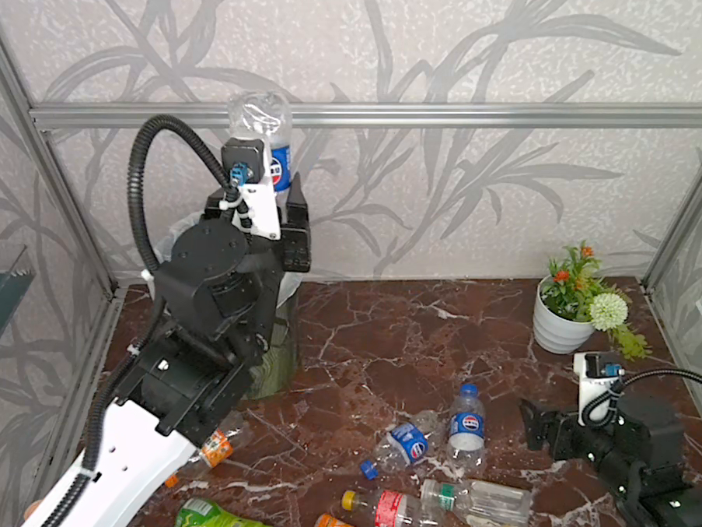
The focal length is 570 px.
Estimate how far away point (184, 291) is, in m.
0.406
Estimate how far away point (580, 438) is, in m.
0.719
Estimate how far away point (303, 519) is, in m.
0.903
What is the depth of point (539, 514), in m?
0.908
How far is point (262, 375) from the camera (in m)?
0.992
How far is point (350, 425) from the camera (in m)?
1.011
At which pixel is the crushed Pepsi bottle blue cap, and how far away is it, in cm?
(407, 443), 94.0 cm
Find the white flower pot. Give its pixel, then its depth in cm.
(558, 333), 105.3 cm
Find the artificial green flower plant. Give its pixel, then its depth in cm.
(576, 285), 100.9 cm
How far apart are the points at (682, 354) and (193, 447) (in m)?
1.061
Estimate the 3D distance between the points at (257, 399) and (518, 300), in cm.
57.8
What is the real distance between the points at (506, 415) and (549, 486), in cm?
14.3
